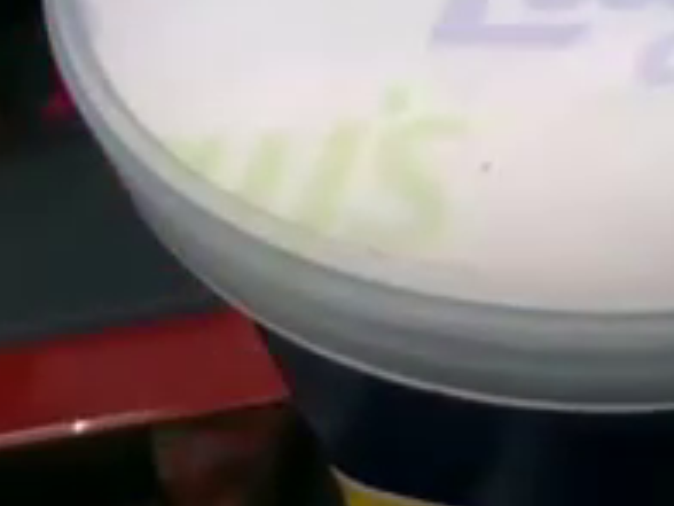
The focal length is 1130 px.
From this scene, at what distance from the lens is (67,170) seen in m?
0.564

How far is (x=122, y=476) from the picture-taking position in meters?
0.928

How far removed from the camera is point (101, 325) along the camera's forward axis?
44.8 centimetres

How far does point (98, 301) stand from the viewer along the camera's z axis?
0.464 m

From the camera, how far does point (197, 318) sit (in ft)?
1.442

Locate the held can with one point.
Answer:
[613,60]
